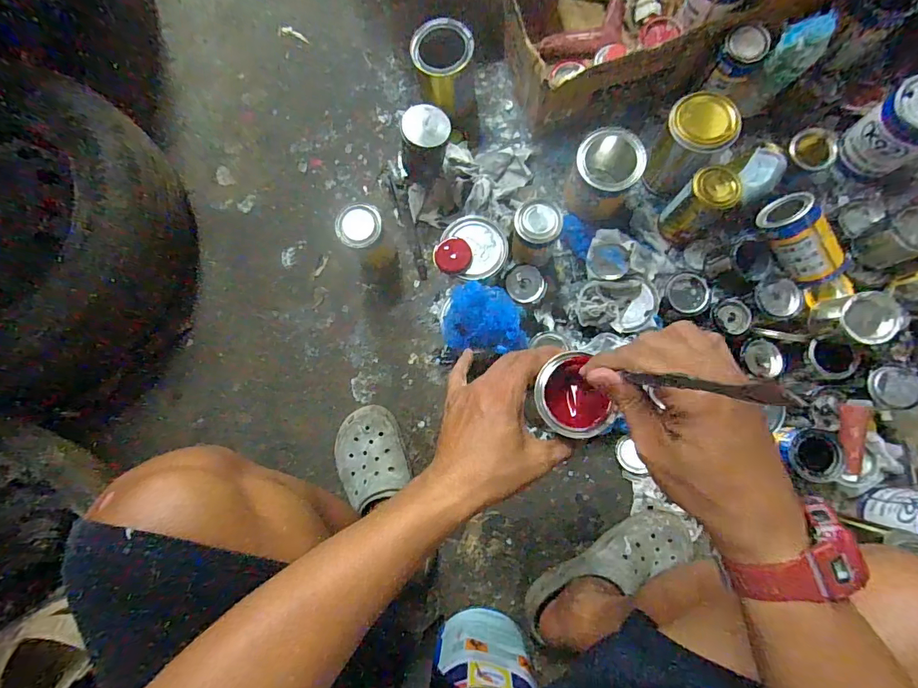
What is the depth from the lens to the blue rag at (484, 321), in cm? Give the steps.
Edge pixels: (441, 317), (522, 317)
Physical size across the view ≈ 11.8 cm
Size in pixels = 522 - 441 = 81 px
Focal length ≈ 430 px
Depth = focal length × physical size / size in pixels = 430 × 11.8 / 81 = 62.6 cm
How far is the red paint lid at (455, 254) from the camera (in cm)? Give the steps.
Edge pixels: (432, 256), (472, 256)
Physical size across the view ≈ 6.2 cm
Size in pixels = 472 - 432 = 40 px
Depth = focal length × physical size / size in pixels = 430 × 6.2 / 40 = 66.7 cm
